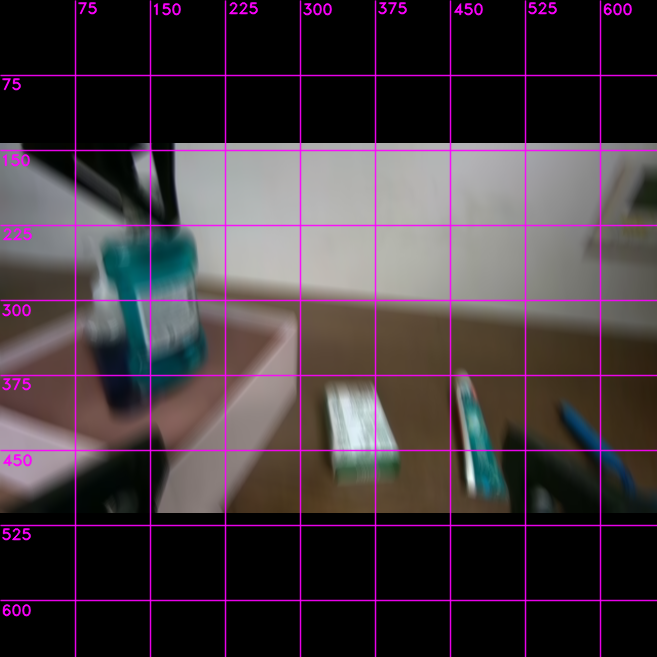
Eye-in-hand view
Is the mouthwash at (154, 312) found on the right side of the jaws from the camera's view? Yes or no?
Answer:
No
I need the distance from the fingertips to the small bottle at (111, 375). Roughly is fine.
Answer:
11 in
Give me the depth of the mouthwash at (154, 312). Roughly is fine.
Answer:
11 in
